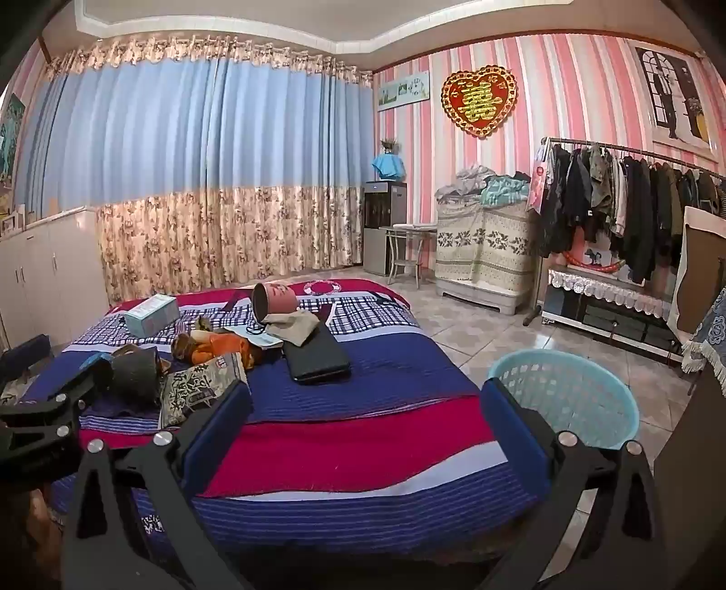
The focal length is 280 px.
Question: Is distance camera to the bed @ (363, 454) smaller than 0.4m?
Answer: yes

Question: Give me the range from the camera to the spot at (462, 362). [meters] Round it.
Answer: 1.3m

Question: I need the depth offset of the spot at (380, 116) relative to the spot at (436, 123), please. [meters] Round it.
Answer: 0.5m

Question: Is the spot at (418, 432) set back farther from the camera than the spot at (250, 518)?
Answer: yes

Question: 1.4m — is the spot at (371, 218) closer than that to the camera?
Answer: no

